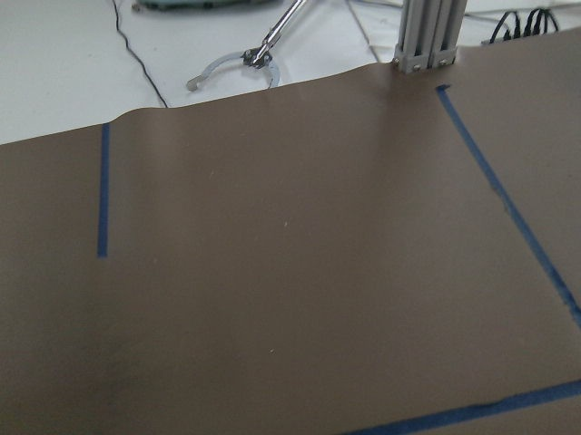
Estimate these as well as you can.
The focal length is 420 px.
By my estimate, the point at (564,78) is 49.1cm from the camera.
In terms of distance to the camera, between the point at (263,401) and the point at (211,38) the larger belongs to the point at (211,38).
Taking depth into account, the point at (263,401) and the point at (454,323) are 16.9cm apart.
For the point at (454,323) versus the point at (149,73), closer to the camera is the point at (454,323).
Between the point at (240,236) and the point at (478,409), the one lying at greater depth is the point at (240,236).
The vector from the point at (240,236) to the point at (478,409) has a length of 25.1cm.
